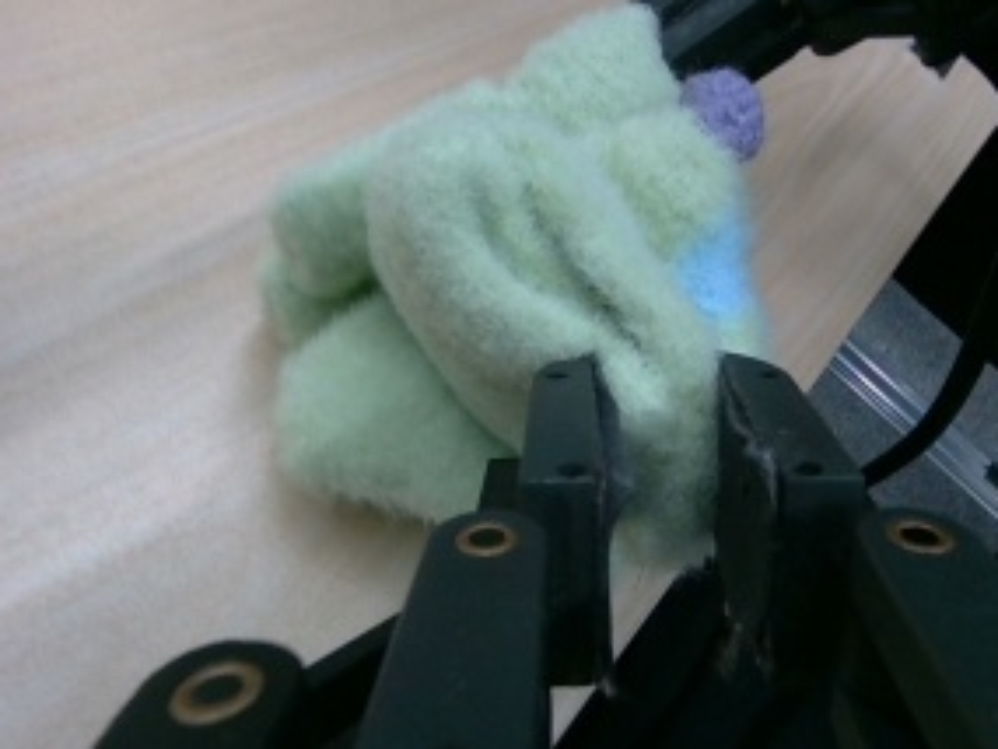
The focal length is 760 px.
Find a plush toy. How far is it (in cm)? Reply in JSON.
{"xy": [516, 236], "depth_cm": 9.5}
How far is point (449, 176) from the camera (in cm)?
9.1
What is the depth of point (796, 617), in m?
0.076
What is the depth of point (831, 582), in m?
0.076
